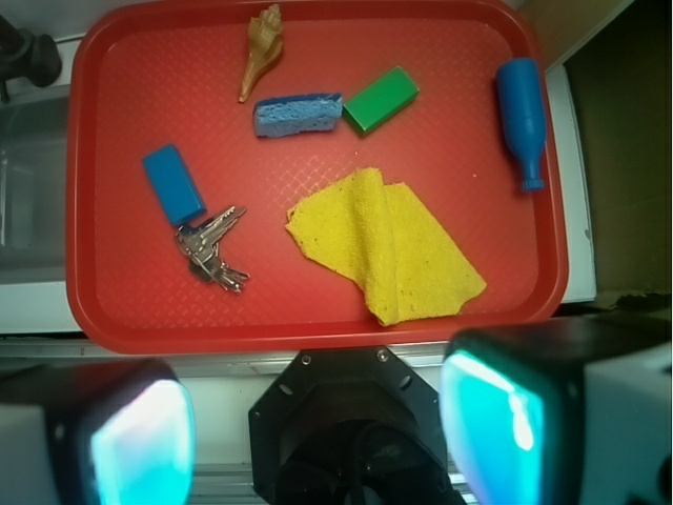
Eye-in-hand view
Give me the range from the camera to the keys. ~278 mm
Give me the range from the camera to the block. ~276 mm
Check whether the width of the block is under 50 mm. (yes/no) yes
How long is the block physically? ~64 mm
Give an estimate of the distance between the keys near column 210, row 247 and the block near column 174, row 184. ~59 mm
